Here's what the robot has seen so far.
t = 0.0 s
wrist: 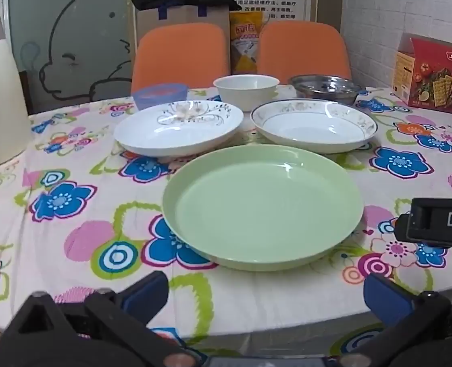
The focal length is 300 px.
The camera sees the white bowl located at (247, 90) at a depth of forty-seven centimetres.
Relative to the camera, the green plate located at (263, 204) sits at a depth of twenty-nine centimetres.
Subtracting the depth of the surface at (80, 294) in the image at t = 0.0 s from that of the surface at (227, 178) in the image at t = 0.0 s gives thirteen centimetres.
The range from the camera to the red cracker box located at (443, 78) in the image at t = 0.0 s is fifty centimetres.
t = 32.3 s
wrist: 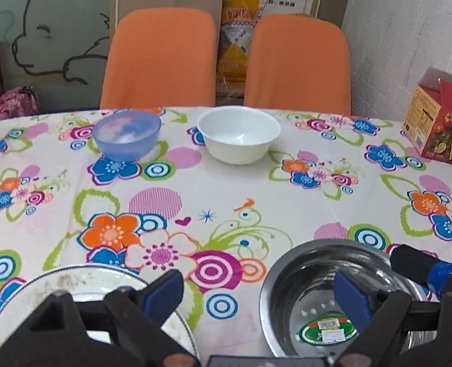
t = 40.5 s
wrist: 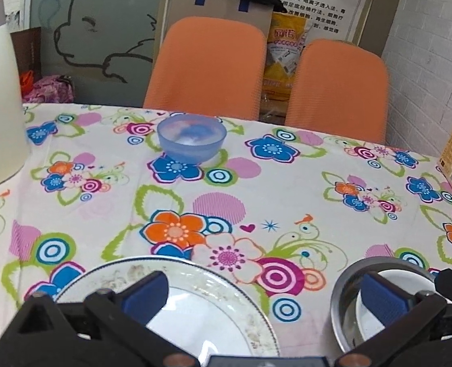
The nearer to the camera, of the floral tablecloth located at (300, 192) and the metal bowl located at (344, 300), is the metal bowl.
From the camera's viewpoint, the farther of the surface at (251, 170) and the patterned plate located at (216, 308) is the surface at (251, 170).
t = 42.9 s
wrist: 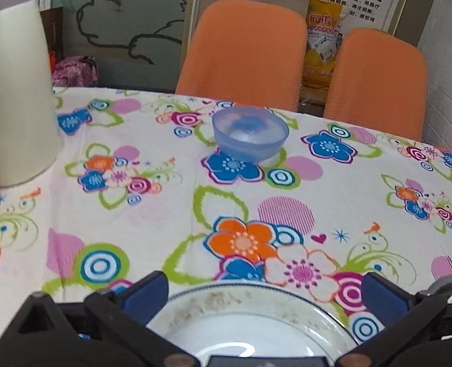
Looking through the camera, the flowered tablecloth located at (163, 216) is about thirty-one centimetres away.
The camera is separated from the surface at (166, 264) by twenty-six centimetres.
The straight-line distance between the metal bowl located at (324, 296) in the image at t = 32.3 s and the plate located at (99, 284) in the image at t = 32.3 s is twenty centimetres.
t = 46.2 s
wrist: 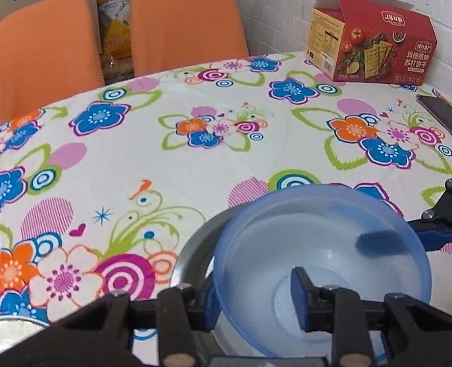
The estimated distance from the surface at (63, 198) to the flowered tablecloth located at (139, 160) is nine centimetres.
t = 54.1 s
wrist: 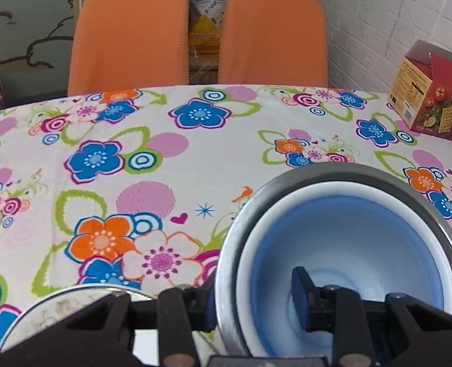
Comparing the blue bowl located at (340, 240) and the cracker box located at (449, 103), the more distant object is the cracker box.
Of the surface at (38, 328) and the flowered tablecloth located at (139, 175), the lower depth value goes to the surface at (38, 328).
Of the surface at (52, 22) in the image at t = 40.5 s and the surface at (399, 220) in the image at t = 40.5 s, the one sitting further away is the surface at (52, 22) in the image at t = 40.5 s.
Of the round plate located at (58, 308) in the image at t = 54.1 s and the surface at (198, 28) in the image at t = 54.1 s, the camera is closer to the round plate located at (58, 308) in the image at t = 54.1 s.
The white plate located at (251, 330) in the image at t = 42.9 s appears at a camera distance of twenty centimetres.
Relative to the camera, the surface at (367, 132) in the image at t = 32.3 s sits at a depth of fifty-four centimetres.
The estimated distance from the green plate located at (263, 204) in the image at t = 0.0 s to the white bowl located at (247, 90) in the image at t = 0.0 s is twenty-six centimetres.
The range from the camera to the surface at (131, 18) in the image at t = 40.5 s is one hundred thirty-one centimetres.
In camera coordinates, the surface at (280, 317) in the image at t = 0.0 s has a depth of eighteen centimetres.
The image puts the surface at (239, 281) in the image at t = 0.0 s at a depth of twenty-one centimetres.
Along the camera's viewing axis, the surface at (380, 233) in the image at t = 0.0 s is twenty-four centimetres out.
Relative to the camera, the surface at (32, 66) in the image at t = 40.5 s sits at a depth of one hundred thirty centimetres.
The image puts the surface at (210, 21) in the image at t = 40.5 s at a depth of eighty-nine centimetres.
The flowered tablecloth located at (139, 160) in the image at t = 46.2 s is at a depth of thirty-three centimetres.
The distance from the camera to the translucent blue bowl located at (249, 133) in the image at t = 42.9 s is forty-one centimetres.
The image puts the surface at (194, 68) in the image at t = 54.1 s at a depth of one hundred ten centimetres.
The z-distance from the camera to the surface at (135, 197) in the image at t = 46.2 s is twenty-nine centimetres.
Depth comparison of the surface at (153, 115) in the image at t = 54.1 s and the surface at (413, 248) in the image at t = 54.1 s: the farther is the surface at (153, 115) in the image at t = 54.1 s.
